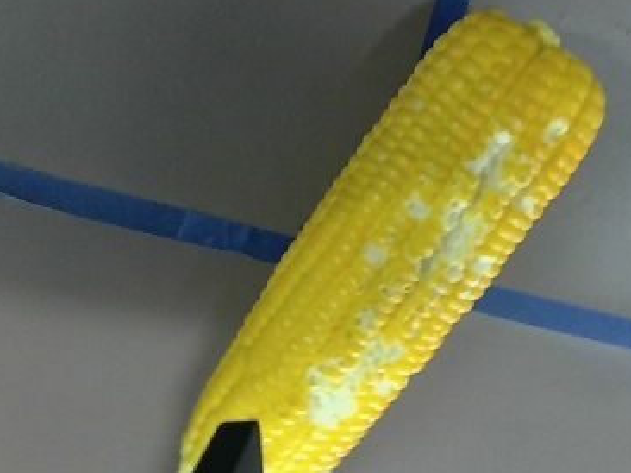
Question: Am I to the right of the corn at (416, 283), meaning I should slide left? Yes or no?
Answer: Yes

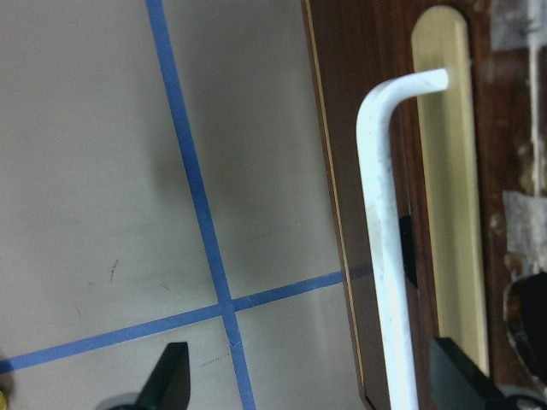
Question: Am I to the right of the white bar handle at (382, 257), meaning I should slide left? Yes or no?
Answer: No

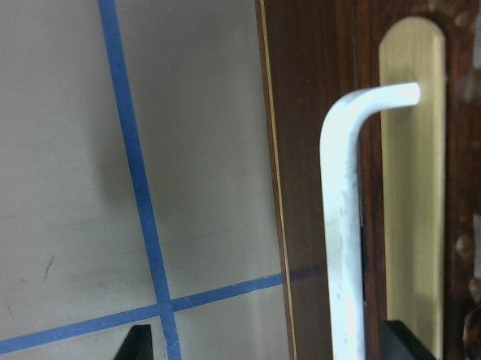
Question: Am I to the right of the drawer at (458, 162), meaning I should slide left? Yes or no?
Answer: No

